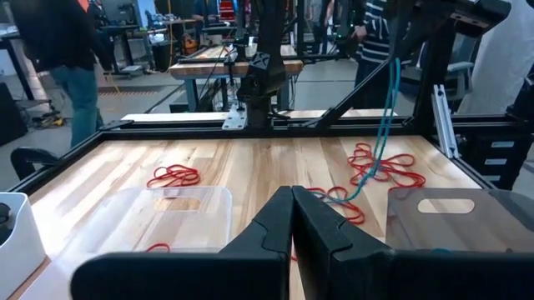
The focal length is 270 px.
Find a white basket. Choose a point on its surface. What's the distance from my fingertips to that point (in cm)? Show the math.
Where the fingertips would meet: pixel (294, 199), depth: about 11.0 cm
White basket: pixel (22, 254), depth: about 28.7 cm
Forward = object depth - fingertip depth = 28.7 - 11.0 = 17.7 cm
Right of the fingertips: about -27.4 cm
Down from the fingertips: about 9.1 cm
Total distance = sqrt(forward^2 + right^2 + down^2) = sqrt(17.7^2 + (-27.4)^2 + 9.1^2) = 33.9 cm
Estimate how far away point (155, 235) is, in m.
0.348
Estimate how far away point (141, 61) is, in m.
4.732
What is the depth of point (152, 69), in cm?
484.3
